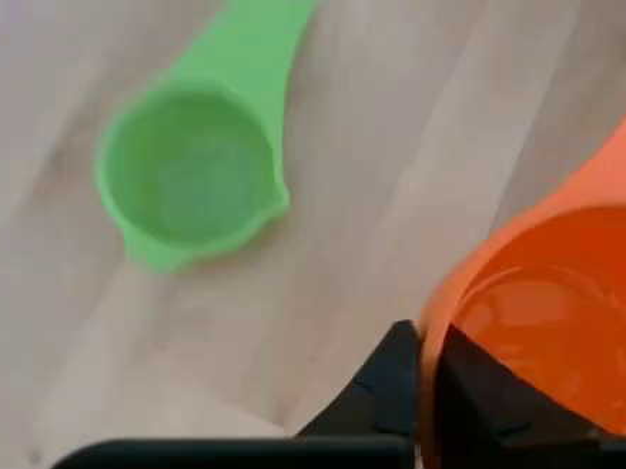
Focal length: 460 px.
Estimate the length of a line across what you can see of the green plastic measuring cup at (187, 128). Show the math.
True size ~ 6.0 cm
Opposite edges: (116, 119), (281, 141)
Size in pixels = sqrt((281 - 116)**2 + (141 - 119)**2) = 166 px
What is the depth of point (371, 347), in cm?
20.4
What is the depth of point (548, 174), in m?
0.223
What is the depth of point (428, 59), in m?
0.221
